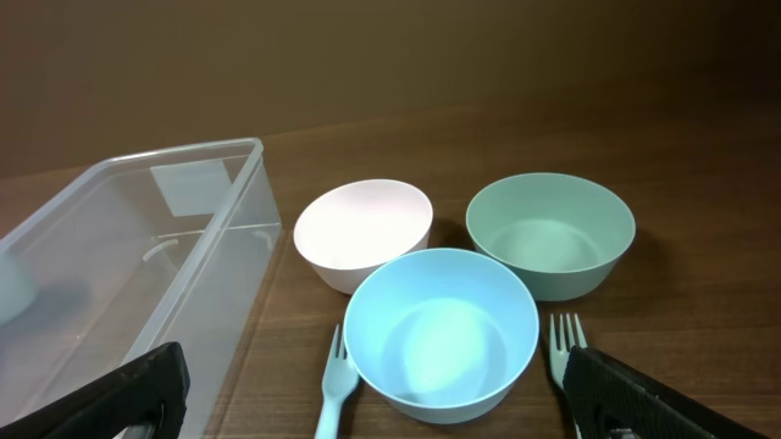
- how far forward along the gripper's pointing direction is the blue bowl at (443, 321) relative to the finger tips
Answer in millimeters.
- The along-axis distance from the fingertips to the blue bowl works out to 164 mm.
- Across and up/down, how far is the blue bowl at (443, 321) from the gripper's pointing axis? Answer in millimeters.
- In gripper coordinates, pointing the fingers straight at the blue bowl at (443, 321) calls for a shift of 41 mm right and 121 mm down.
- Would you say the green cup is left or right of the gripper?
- Compared with the jaws, the green cup is off to the right.
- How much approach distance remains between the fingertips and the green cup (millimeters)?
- Depth-wise, along the approach, the green cup lies in front of the fingers by 255 mm.
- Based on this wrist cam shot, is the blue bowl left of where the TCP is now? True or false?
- false
